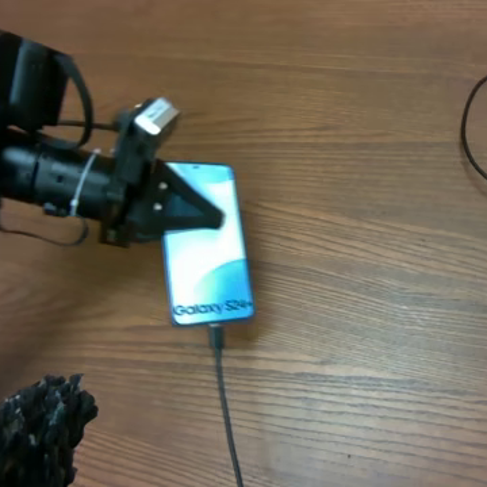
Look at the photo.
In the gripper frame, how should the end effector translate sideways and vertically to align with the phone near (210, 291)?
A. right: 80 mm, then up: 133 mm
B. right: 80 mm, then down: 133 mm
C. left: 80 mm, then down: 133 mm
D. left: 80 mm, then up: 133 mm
C. left: 80 mm, then down: 133 mm

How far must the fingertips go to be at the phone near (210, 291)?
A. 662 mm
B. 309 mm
B. 309 mm

